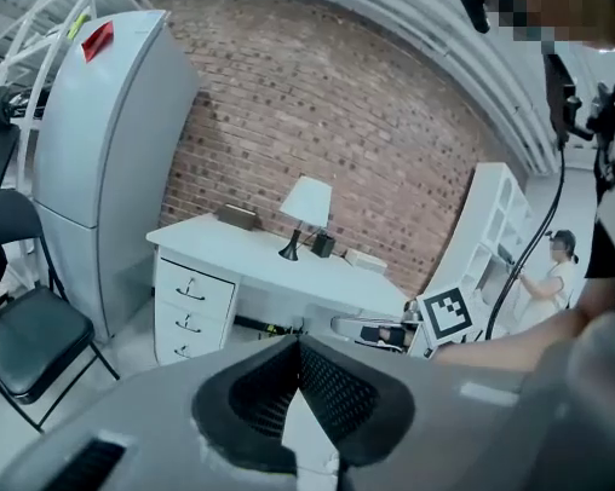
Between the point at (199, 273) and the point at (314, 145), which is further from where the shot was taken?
point at (314, 145)
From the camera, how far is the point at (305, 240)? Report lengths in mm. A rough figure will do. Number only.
1181
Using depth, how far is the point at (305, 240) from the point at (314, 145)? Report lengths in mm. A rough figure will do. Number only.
594
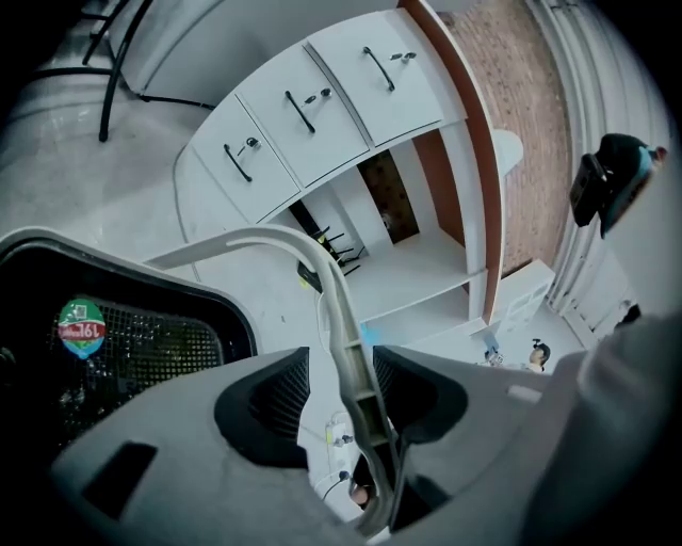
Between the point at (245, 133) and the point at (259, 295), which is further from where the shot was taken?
point at (259, 295)
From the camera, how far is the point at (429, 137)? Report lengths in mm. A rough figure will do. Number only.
434
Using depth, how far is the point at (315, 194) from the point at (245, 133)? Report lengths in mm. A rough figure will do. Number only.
559
